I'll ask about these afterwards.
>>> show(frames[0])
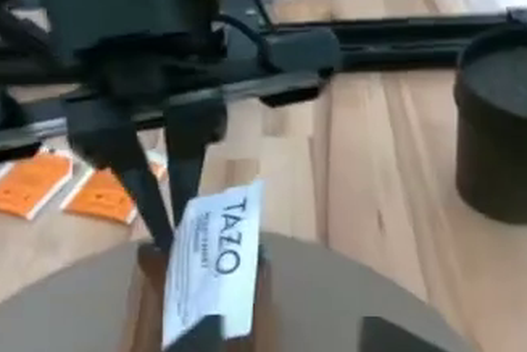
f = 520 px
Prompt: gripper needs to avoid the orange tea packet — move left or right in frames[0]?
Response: Right

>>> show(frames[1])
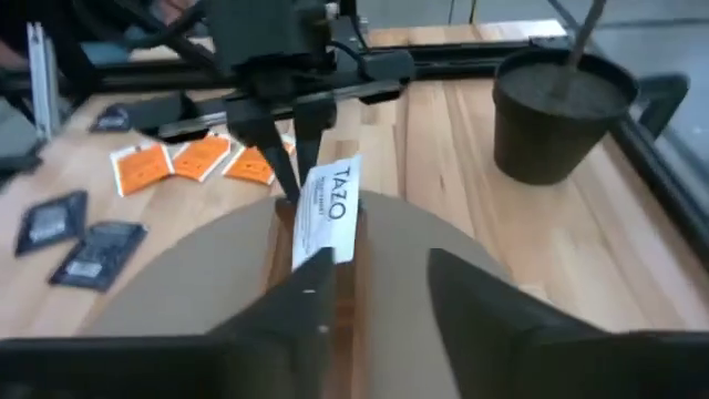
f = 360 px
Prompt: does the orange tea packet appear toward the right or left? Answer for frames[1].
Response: Left

